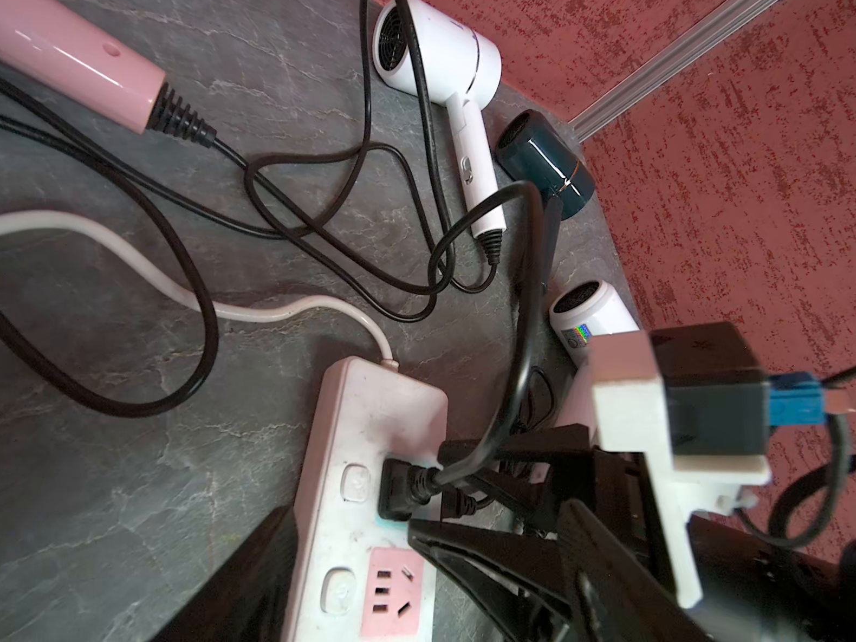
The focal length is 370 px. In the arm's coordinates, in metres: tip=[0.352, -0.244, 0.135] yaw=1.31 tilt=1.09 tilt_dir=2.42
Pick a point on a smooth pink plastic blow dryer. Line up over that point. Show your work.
Smooth pink plastic blow dryer: at (21, 26)
Going straight down, the gripper lands at: (266, 513)
Error right in the picture ≈ -0.140 m
Error up in the picture ≈ 0.167 m
Picture right, in the arm's axes = (cos(yaw), sin(yaw)) = (cos(1.31), sin(1.31)) = (0.258, 0.966)
Picture up, in the arm's axes = (-sin(yaw), cos(yaw)) = (-0.966, 0.258)
Move = error right × picture right + error up × picture up = -0.140 × (0.258, 0.966) + 0.167 × (-0.966, 0.258) = (-0.197, -0.092) m
Goal = tip + move = (0.352, -0.244) + (-0.197, -0.092) = (0.155, -0.336) m
Distance to move = √((-0.197)² + (-0.092)²) = 0.217 m
Already lined up (within 0.02 m)? 0.217 ≥ 0.02, so no
